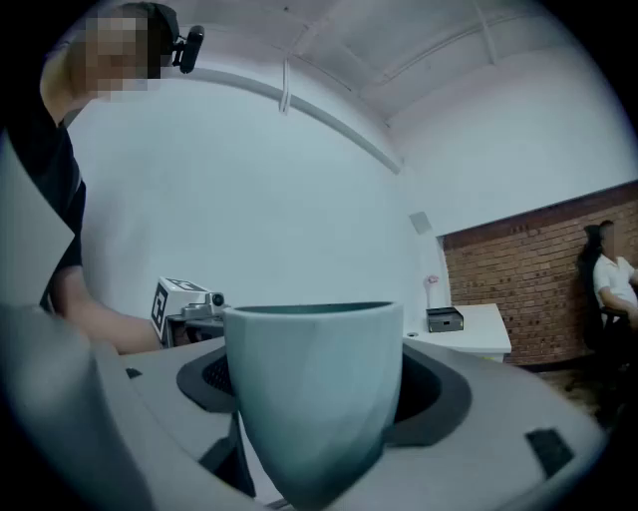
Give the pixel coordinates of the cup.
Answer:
[313, 390]

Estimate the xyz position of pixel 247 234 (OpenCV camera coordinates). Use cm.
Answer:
(-22.8, -7.1, 44.8)

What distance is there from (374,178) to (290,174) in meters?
0.679

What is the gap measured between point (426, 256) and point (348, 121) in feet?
4.155

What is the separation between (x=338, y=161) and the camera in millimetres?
779

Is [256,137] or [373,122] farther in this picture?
[373,122]

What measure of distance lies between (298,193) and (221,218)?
1.028 ft

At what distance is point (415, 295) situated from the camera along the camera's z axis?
1011 mm

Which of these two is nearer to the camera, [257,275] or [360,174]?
[257,275]

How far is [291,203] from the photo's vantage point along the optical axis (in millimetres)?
560

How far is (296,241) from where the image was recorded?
0.543 meters

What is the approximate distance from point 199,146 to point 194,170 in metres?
0.113

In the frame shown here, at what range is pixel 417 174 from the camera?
3.996ft

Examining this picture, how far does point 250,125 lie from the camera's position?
50.5 centimetres

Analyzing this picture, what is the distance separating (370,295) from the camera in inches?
28.19

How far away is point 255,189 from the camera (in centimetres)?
48.5

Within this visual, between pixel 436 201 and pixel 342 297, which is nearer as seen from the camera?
pixel 342 297

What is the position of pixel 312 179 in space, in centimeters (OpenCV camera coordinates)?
(-3.3, -35.4, 64.2)
